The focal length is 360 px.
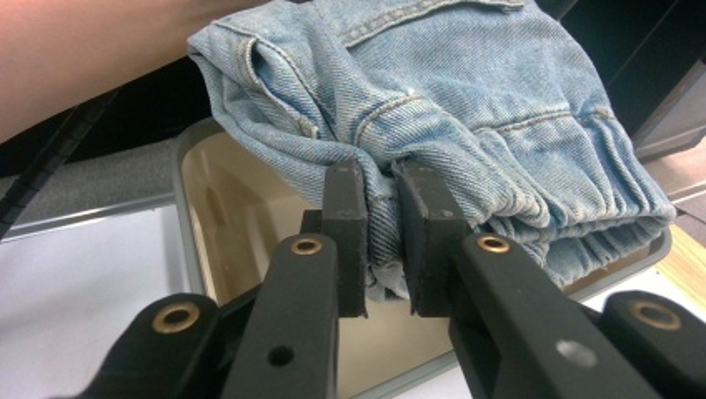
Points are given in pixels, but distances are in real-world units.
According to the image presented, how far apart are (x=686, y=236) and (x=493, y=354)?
0.43 m

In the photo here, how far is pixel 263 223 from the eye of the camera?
11.44 inches

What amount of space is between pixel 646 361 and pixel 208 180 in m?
0.25

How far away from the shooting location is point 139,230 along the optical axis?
27.7 cm

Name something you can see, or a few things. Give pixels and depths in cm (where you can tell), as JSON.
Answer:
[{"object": "container", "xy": [242, 225], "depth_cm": 28.6}, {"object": "gathered hem", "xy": [467, 125]}]

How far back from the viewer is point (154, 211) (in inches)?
11.36

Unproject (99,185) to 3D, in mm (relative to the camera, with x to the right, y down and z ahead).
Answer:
(-744, -41, 1055)

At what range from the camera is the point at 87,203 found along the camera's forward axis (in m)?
1.01

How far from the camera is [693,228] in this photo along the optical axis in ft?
4.41

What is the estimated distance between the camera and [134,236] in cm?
27.2

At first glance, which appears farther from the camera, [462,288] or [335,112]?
[335,112]

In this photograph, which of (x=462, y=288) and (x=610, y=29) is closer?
(x=462, y=288)

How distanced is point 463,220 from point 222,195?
0.23 meters

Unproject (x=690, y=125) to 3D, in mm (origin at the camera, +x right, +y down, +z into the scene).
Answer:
(1327, -290, 1414)

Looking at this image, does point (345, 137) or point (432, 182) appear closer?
point (432, 182)

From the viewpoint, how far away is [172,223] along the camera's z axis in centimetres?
28.3

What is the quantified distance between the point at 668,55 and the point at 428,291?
1.34 meters

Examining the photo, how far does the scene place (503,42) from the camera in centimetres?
15.4
